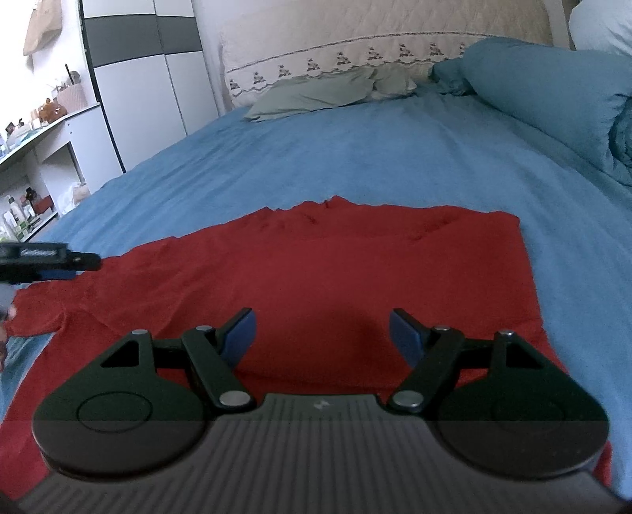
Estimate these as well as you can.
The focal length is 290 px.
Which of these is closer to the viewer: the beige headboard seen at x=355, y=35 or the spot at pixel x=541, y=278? the spot at pixel x=541, y=278
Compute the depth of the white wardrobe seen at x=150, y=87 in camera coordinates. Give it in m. 1.020 metres
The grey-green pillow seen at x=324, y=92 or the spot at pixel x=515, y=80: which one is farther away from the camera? the grey-green pillow seen at x=324, y=92
